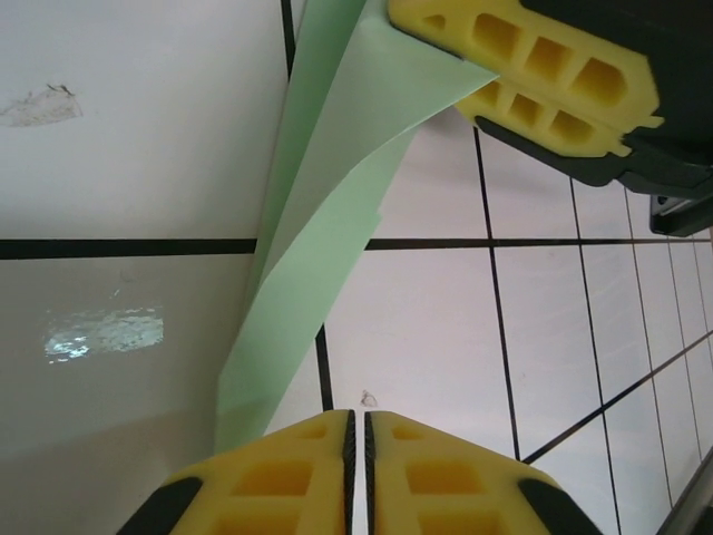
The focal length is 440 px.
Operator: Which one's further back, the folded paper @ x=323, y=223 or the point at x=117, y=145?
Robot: The folded paper @ x=323, y=223
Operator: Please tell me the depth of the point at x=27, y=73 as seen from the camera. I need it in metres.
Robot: 0.090 m
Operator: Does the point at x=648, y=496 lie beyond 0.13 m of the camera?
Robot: Yes
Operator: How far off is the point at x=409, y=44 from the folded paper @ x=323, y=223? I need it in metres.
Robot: 0.056 m
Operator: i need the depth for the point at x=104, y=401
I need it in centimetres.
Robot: 9.3 cm
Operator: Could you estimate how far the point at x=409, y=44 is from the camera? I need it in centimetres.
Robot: 10.4 cm
